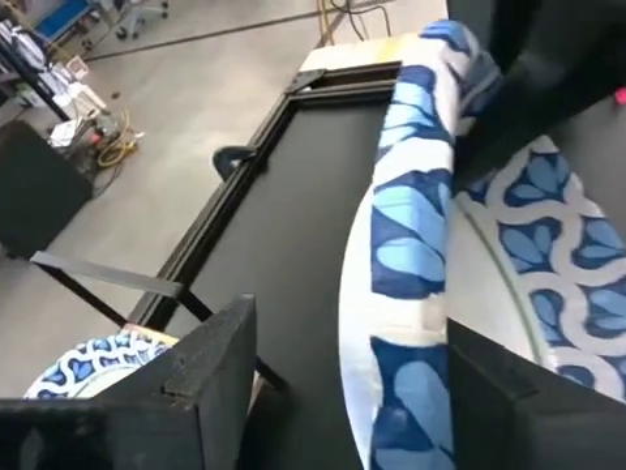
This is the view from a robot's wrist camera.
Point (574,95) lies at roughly 14.5 centimeters from the camera.
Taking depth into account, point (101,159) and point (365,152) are 304.4 centimeters apart.
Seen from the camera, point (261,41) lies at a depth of 340.0 centimeters.
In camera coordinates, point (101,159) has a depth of 309.1 centimeters.
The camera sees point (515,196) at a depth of 18.2 centimeters.
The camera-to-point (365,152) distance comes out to 59.4 centimeters.
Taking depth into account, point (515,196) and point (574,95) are 4.8 centimeters apart.
